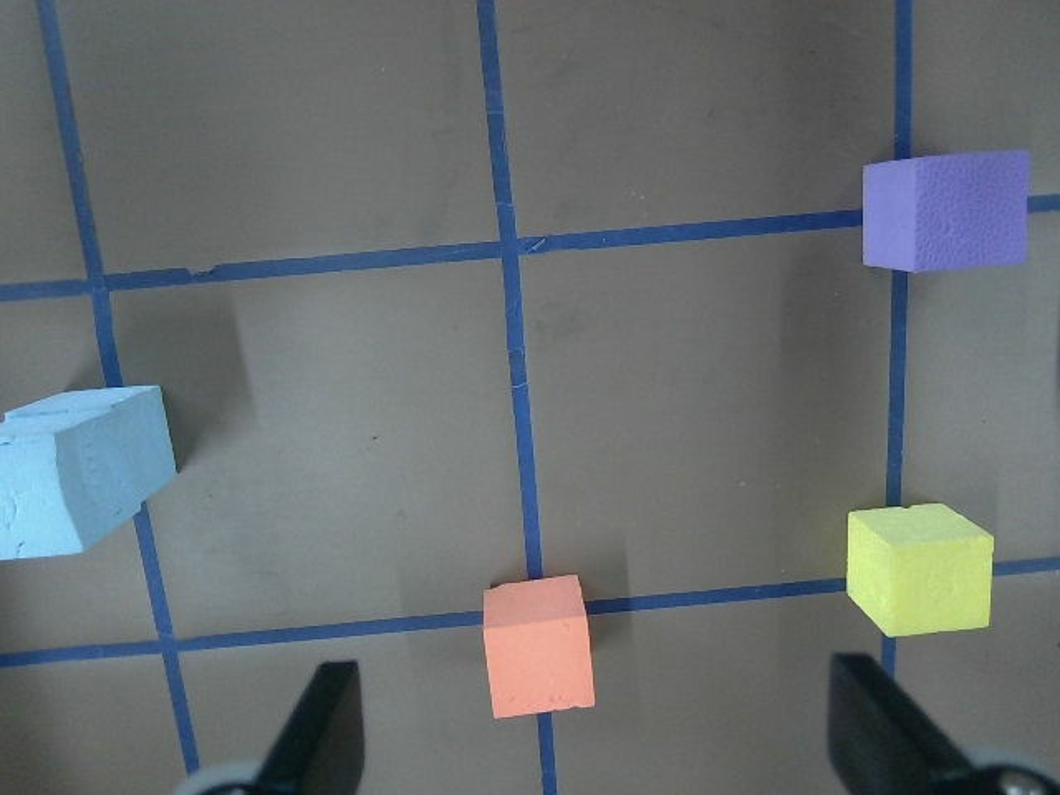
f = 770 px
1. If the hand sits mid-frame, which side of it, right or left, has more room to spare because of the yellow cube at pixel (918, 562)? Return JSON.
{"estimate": "left"}
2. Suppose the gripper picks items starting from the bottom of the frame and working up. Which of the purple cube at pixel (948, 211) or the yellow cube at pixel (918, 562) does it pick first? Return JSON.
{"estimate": "the yellow cube"}
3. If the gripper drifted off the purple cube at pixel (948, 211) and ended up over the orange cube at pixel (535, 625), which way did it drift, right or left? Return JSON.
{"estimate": "left"}
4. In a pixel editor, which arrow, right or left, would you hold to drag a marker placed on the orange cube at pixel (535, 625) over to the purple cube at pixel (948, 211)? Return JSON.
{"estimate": "right"}
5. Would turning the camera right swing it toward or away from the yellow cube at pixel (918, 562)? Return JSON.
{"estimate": "toward"}
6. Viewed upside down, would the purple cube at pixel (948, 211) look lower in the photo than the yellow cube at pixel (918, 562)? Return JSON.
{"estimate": "yes"}
